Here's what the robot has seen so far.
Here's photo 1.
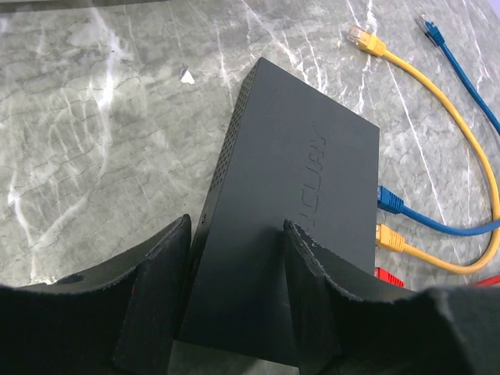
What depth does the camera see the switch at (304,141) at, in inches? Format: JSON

{"result_in": 6.9}

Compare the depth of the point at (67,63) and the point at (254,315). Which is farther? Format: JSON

{"result": "point at (67,63)"}

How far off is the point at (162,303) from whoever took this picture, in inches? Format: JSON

{"result_in": 4.0}

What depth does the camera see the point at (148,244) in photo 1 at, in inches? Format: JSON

{"result_in": 4.2}

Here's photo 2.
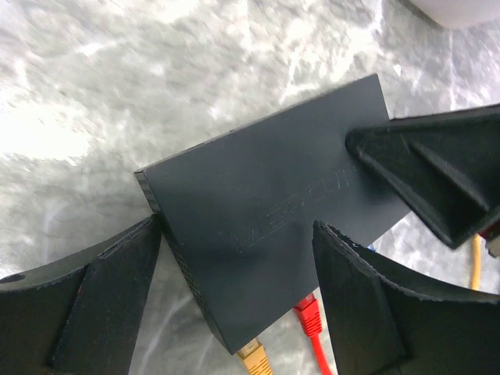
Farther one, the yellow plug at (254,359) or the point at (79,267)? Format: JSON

{"result": "yellow plug at (254,359)"}

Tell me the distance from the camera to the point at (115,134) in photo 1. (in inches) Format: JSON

{"result_in": 6.1}

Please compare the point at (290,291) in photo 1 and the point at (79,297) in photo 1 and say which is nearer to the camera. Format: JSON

{"result": "point at (79,297) in photo 1"}

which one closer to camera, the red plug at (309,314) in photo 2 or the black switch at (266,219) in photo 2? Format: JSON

{"result": "black switch"}

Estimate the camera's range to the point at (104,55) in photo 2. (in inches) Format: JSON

{"result_in": 5.6}

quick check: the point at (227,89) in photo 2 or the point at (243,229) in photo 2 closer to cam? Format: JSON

{"result": "point at (243,229) in photo 2"}

